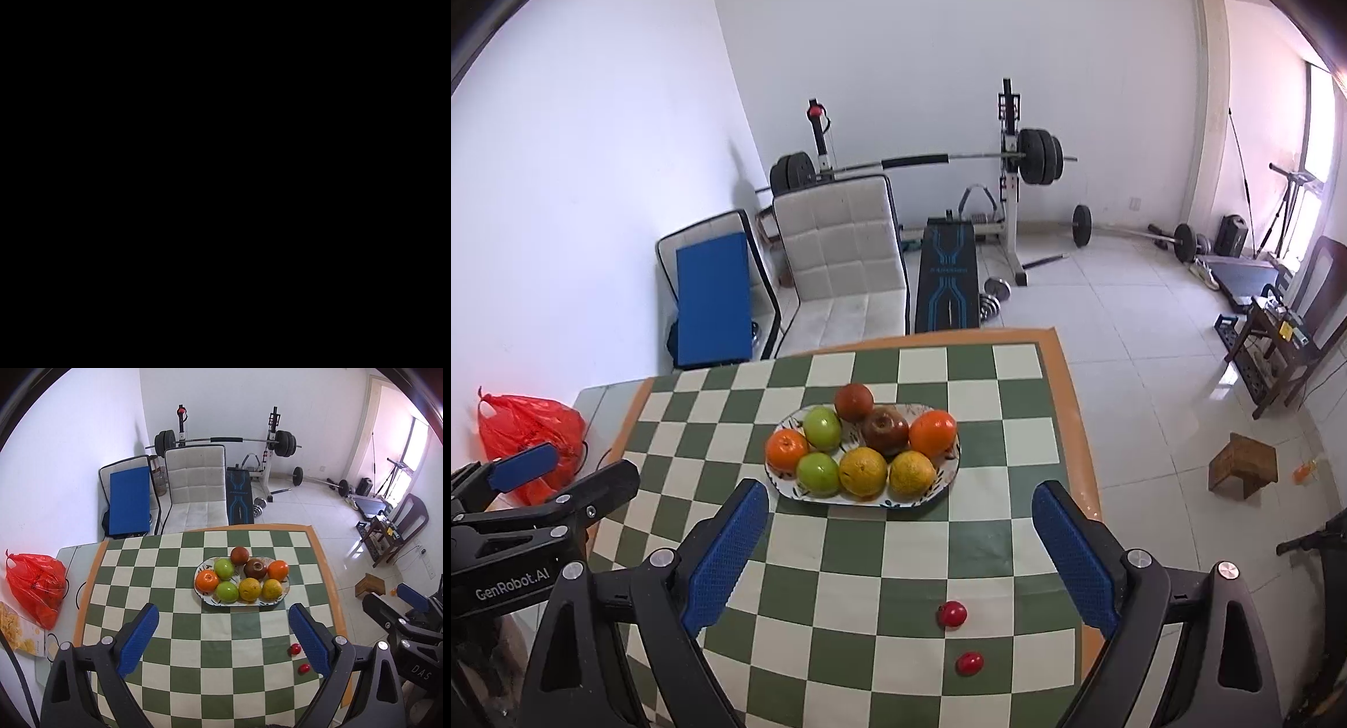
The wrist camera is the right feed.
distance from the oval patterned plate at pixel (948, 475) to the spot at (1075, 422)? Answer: 20.5 cm.
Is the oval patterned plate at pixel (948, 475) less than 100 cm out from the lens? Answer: Yep.
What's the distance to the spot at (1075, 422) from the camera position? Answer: 46.2 cm.
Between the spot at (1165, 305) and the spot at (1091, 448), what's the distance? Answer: 112.0 cm.
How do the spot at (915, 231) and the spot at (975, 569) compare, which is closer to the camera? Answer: The spot at (975, 569).
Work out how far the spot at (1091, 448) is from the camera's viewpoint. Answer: 113.4 cm.
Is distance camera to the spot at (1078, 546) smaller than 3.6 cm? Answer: Nope.
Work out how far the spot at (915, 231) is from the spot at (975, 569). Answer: 204.9 cm.
